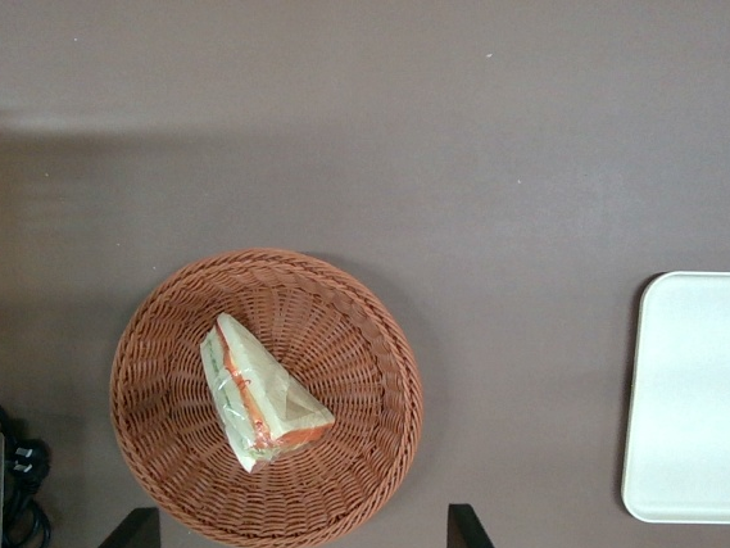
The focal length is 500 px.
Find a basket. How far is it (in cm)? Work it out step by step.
Position in the image: (373, 347)
Edges: (110, 400), (422, 400)
Size in pixels = 422 - 110 = 312 px
True size: about 28.9 cm
Depth = focal length * true size / size in pixels = 500 * 28.9 / 312 = 46.3 cm
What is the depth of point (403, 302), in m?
0.500
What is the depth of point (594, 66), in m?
0.465
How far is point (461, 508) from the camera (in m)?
0.139
